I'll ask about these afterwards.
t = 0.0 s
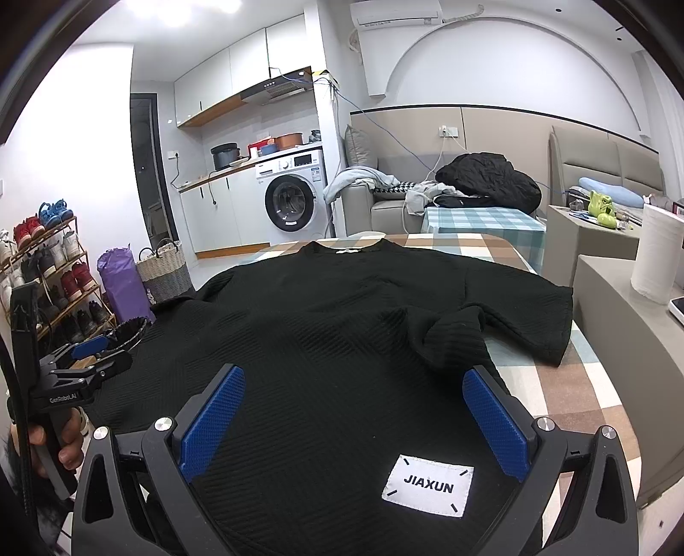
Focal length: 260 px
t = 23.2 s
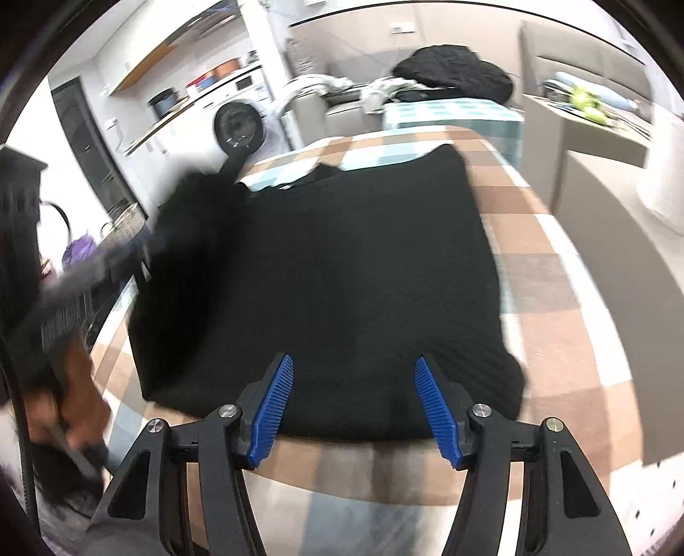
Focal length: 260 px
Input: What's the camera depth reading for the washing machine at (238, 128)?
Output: 189.9cm.
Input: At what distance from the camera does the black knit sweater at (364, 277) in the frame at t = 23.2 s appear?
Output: 21.8cm.
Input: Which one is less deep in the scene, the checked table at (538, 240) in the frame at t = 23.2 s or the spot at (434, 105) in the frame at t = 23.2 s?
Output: The checked table at (538, 240) in the frame at t = 23.2 s.
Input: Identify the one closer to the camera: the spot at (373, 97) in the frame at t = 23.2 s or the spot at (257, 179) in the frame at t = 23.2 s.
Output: The spot at (257, 179) in the frame at t = 23.2 s.
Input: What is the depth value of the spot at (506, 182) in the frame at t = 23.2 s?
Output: 29.1cm.
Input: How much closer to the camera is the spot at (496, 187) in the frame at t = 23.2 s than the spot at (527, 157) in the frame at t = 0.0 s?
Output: 205.5cm.
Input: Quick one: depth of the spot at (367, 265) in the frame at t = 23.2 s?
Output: 22.7cm.
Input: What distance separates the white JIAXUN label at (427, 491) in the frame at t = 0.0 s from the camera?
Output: 12.8cm.
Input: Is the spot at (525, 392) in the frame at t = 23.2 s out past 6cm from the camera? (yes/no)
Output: Yes.
